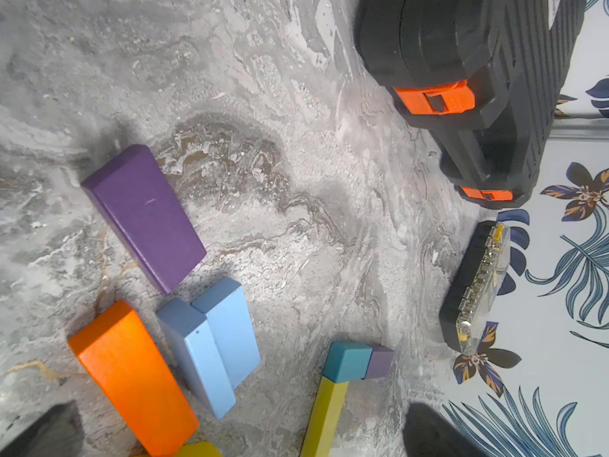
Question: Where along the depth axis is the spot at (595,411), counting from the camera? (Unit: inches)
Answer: about 26.6 in

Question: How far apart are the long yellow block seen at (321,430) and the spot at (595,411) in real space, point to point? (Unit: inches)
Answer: about 23.6 in

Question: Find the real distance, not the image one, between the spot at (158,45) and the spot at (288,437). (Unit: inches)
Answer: about 11.5 in

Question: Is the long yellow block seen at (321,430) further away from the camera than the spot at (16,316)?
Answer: yes

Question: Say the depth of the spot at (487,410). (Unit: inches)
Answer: about 29.4 in

